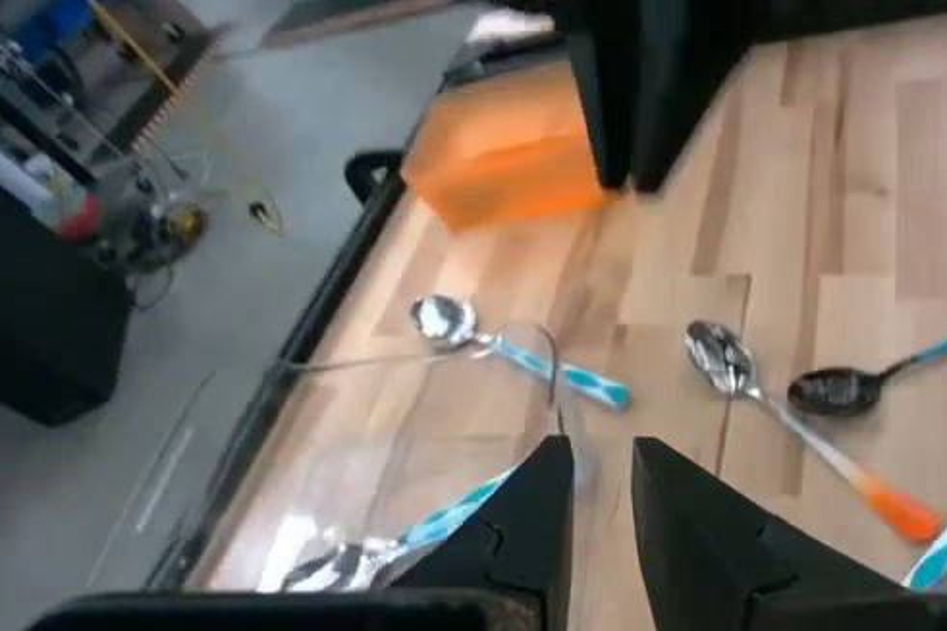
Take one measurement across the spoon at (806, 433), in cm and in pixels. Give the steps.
True size ≈ 17.2 cm
Edges: (688, 329), (926, 540)
Apparent size = sqrt((926 - 688)^2 + (540 - 329)^2) = 318 px
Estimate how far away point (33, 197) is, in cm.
303.3
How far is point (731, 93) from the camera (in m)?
0.55
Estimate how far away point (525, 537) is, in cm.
6.8
